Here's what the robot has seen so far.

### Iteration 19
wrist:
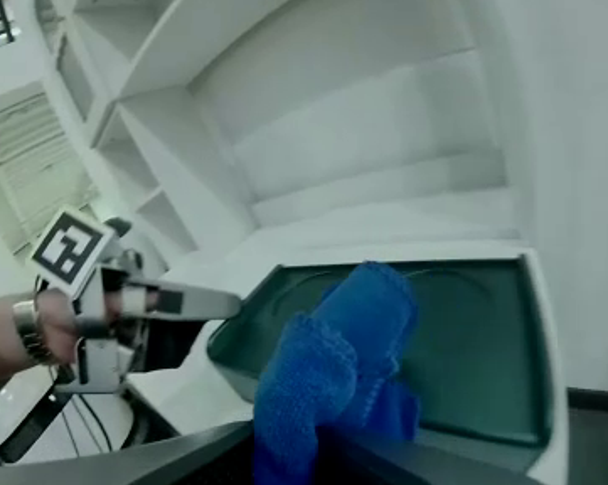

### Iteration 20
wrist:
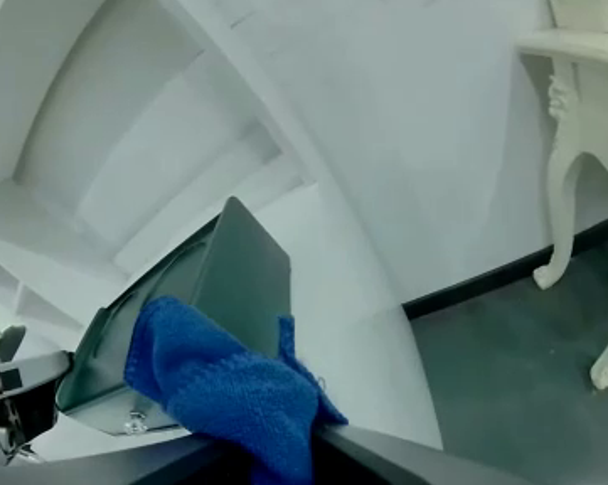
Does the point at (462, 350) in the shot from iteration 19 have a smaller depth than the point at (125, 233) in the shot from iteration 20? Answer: Yep.
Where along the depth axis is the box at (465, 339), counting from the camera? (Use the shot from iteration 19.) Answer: 134 millimeters.
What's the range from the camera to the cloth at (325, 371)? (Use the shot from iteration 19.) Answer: 78 millimeters.
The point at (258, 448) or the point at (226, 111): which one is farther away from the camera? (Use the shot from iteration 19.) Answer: The point at (226, 111).
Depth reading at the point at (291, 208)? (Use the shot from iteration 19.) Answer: 743 millimeters.
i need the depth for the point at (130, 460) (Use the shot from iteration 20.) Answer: 48 millimeters.
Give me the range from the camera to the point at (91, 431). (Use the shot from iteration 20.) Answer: 224 millimeters.
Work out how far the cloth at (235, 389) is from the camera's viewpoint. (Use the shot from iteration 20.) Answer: 76 millimeters.
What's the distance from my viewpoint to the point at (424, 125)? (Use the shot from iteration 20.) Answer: 550 millimeters.
